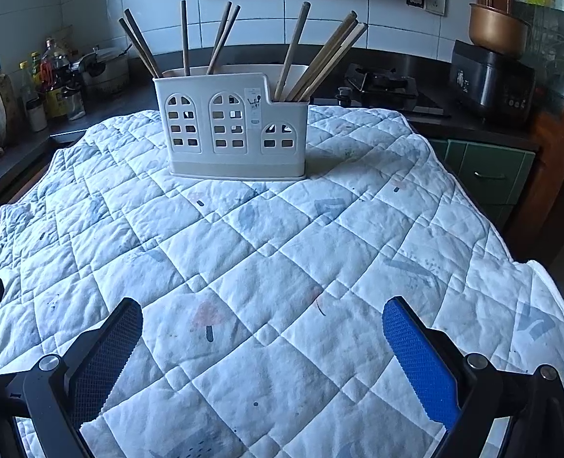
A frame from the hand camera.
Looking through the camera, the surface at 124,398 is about 7 inches away.
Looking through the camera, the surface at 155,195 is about 14 inches away.
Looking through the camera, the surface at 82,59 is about 28 inches away.
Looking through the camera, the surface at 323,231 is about 12 inches away.
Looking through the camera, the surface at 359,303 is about 10 inches away.
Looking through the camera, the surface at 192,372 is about 8 inches away.
